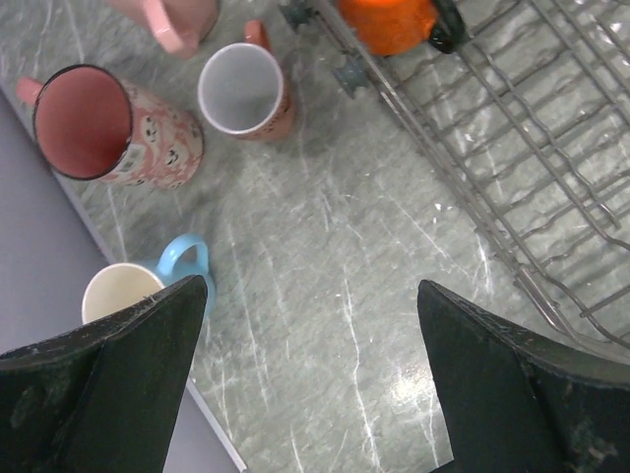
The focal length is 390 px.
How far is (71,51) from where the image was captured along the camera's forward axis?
41.7 cm

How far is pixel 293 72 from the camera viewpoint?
0.37m

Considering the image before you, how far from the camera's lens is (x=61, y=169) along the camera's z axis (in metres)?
0.29

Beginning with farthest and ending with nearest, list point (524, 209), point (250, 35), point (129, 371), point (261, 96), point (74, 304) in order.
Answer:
point (74, 304), point (261, 96), point (524, 209), point (250, 35), point (129, 371)

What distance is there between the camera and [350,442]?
38.4 cm

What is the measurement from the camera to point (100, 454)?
0.264ft

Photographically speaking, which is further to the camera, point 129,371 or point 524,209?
point 524,209

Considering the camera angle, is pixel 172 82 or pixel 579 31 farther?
pixel 172 82

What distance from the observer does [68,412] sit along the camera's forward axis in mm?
69

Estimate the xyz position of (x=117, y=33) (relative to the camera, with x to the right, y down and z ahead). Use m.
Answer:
(-0.209, -0.219, 0.405)

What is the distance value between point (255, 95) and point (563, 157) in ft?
0.92

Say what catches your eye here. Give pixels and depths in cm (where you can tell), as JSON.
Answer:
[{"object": "white-lined mug", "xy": [241, 90], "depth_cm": 33.8}, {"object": "plain pink mug", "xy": [172, 20], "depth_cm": 30.3}, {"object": "patterned pink mug", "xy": [108, 133], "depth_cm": 35.7}, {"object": "light blue mug", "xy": [182, 261]}]

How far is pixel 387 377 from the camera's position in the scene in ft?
1.22

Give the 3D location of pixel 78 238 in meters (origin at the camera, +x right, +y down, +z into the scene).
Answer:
(-0.276, 0.000, 0.447)

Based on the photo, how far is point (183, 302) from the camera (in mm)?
126

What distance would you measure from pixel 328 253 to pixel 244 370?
5.95 inches

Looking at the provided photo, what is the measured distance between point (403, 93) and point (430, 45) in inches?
1.88

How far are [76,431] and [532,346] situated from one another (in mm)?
94
